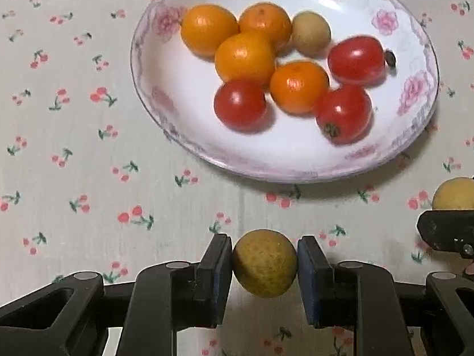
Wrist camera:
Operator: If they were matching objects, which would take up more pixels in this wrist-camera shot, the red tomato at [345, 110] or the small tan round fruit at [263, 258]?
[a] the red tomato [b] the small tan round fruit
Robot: [b]
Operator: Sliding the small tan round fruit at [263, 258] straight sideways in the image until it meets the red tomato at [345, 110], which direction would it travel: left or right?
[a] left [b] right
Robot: [b]
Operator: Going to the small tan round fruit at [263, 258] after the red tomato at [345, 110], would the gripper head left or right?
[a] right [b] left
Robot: [b]
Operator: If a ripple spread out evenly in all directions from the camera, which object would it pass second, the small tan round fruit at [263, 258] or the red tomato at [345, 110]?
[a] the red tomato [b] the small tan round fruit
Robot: [a]
